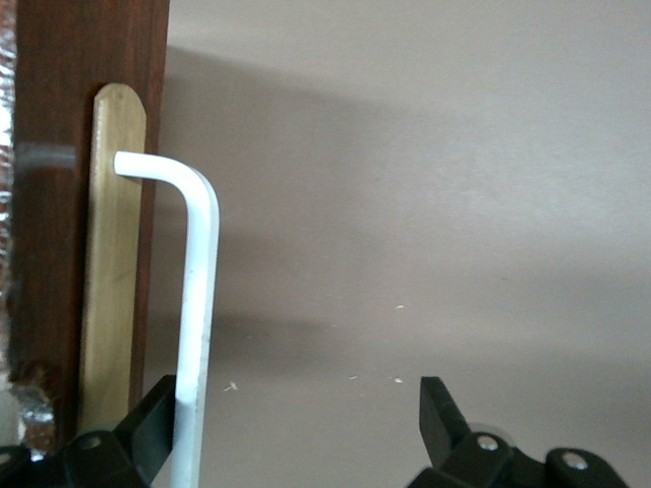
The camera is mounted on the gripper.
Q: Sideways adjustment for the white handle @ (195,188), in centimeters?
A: 3.3 centimeters to the left, more or less.
